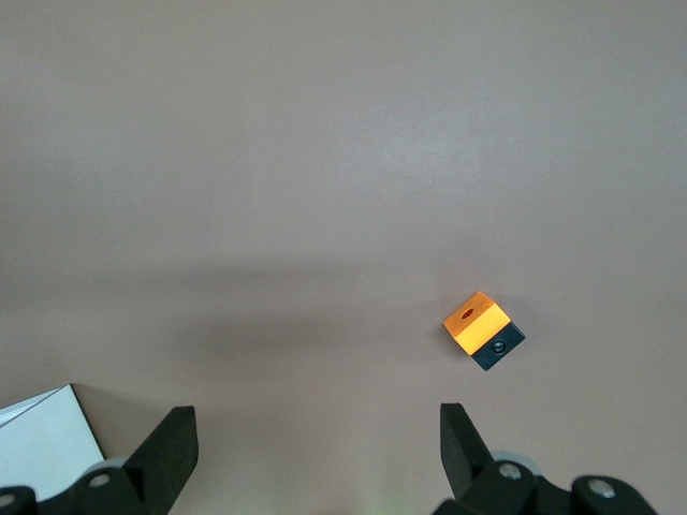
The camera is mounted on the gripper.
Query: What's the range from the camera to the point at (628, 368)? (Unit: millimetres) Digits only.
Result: 619
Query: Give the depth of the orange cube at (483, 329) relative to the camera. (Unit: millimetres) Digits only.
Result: 540
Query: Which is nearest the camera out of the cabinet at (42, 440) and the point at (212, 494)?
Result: cabinet at (42, 440)
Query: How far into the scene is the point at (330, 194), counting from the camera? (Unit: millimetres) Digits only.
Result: 595
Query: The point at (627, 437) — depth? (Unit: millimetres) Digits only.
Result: 636
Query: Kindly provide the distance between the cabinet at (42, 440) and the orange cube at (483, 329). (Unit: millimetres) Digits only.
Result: 613
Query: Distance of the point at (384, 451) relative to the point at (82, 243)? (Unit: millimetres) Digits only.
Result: 562
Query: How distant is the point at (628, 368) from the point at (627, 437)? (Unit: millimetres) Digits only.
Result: 113
